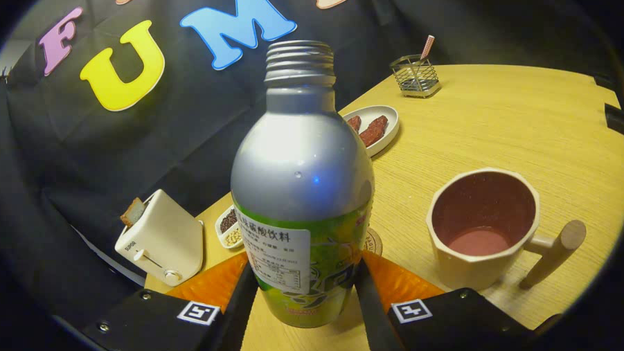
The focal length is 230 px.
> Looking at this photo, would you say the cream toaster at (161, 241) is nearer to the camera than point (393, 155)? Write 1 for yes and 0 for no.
1
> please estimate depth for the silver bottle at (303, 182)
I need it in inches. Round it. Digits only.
3
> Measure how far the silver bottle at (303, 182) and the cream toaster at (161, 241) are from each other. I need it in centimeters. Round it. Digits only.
35
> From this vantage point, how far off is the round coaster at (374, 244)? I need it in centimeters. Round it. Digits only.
25
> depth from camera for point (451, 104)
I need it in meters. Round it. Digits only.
0.41
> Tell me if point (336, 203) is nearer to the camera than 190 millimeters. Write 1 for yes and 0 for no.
1
